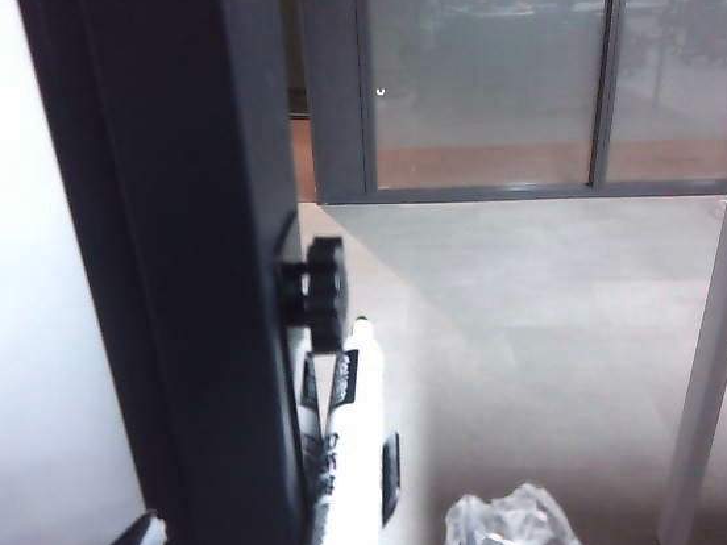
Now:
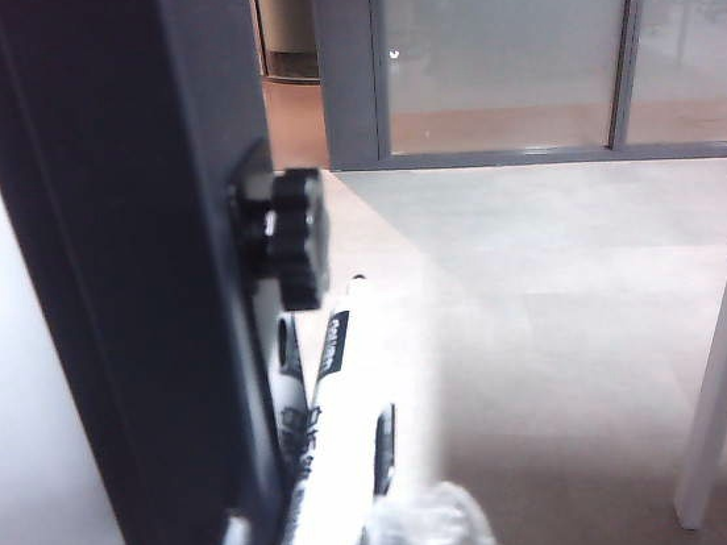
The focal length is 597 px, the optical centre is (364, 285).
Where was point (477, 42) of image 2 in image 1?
[461, 83]
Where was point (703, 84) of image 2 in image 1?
[679, 125]
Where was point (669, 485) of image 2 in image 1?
[652, 517]
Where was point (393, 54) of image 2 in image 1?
[379, 92]
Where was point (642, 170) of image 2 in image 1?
[621, 207]
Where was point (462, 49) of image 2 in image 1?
[447, 89]
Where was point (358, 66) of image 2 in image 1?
[346, 103]
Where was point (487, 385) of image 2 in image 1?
[473, 416]
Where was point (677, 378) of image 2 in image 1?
[658, 410]
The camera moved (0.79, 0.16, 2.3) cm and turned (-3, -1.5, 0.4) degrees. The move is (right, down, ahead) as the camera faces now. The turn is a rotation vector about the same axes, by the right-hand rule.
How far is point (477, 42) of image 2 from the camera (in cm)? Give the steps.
In image 1: (461, 83)
Lens distortion: small
With the camera's turn undone = (461, 83) rotated by (3, 1.5, -0.4) degrees = (478, 46)
Shift in y = 46 − 42 = 4 px, too small to triangulate
Depth ≈ 249.1 cm
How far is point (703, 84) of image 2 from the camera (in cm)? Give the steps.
In image 1: (679, 125)
Lens distortion: small
With the camera's turn undone = (679, 125) rotated by (3, 1.5, -0.4) degrees = (703, 86)
Shift in y = 86 − 84 = 2 px, too small to triangulate
Depth ≈ 251.1 cm
